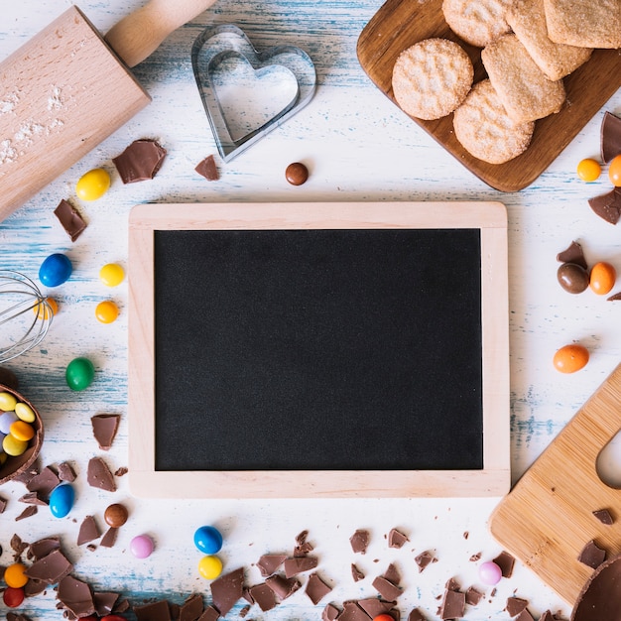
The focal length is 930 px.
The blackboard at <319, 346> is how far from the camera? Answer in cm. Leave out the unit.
50.5
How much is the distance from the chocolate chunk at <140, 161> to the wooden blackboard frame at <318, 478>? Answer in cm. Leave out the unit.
19.9
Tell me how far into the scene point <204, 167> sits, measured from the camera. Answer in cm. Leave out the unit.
51.2
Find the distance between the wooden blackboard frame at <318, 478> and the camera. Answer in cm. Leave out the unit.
50.5
